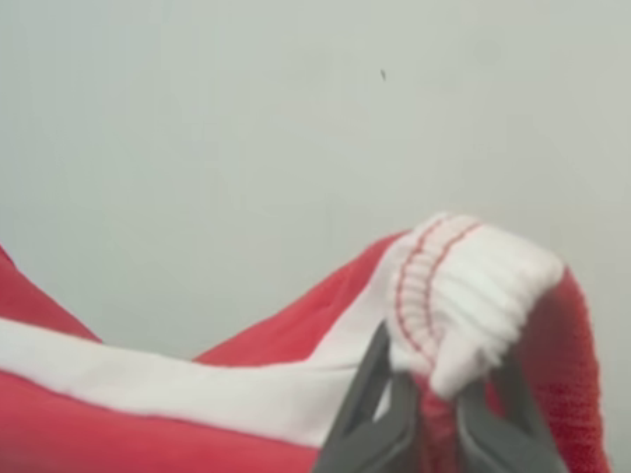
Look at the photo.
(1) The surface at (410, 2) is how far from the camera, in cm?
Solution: That's 54.7 cm.
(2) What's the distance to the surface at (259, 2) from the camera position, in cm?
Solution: I'd say 63.8 cm.
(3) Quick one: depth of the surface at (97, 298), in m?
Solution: Roughly 0.895 m from the viewpoint.
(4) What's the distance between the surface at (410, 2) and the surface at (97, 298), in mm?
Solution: About 547 mm apart.
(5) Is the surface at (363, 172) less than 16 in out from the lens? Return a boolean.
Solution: false
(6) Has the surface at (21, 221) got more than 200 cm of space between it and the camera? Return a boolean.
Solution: false
